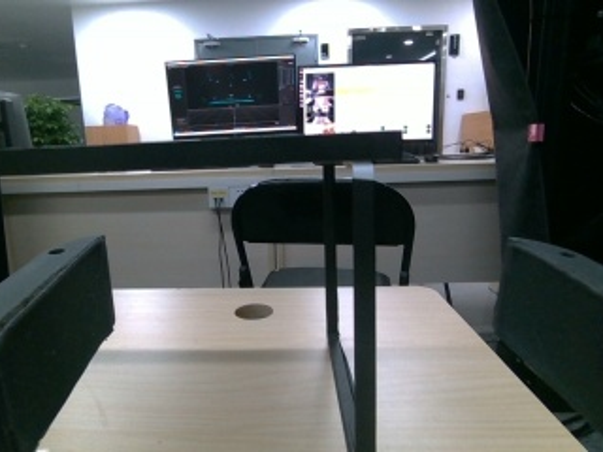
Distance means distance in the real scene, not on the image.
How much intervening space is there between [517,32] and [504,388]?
1.206 m

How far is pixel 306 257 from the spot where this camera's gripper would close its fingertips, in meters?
1.469

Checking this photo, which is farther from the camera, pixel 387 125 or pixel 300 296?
pixel 387 125

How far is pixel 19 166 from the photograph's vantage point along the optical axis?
21.8 cm

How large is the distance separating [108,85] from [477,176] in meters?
4.274

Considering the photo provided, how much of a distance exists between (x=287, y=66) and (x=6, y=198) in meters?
1.333

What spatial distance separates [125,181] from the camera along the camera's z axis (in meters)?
1.577

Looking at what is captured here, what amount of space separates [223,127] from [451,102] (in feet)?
11.336

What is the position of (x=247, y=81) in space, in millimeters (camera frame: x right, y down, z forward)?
(-249, -661, 1855)

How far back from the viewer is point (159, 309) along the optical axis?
1.744 feet

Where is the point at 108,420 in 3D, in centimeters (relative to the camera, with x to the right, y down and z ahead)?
(-15.5, 15.7, 31.5)

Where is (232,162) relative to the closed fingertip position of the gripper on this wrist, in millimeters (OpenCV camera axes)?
(-36, -41, 109)

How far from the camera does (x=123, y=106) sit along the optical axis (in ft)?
14.761

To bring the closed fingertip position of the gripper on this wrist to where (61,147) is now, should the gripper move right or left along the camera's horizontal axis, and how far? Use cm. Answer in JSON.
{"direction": "left", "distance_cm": 13.3}

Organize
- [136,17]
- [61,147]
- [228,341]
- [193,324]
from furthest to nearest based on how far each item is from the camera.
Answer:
[136,17] → [193,324] → [228,341] → [61,147]

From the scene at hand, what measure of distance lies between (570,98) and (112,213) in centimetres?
161.3

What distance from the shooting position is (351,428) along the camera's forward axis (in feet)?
1.018

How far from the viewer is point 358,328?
0.774 ft

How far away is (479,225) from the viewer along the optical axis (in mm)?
1664

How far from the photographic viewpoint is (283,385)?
368 mm

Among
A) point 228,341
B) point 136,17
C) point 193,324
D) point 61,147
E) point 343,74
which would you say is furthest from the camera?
point 136,17

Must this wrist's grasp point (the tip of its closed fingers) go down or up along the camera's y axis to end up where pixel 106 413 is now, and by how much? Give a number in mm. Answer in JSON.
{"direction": "down", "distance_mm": 149}

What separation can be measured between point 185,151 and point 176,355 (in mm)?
273

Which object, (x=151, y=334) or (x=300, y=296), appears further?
(x=300, y=296)

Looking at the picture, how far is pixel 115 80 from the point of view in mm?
4447

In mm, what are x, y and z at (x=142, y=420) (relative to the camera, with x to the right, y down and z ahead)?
(-127, 156, 316)

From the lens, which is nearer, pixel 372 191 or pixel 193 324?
pixel 372 191
